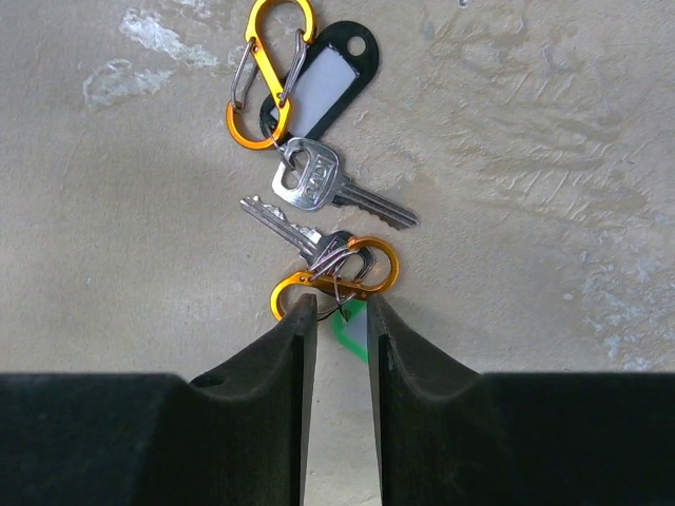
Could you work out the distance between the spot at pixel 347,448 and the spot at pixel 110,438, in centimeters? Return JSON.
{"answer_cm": 16.4}
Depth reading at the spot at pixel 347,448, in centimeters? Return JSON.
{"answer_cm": 17.9}
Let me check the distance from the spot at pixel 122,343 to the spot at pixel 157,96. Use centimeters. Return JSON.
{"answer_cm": 10.0}
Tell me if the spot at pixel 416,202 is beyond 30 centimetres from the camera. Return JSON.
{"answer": false}
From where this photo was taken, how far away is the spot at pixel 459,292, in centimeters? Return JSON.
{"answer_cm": 15.7}
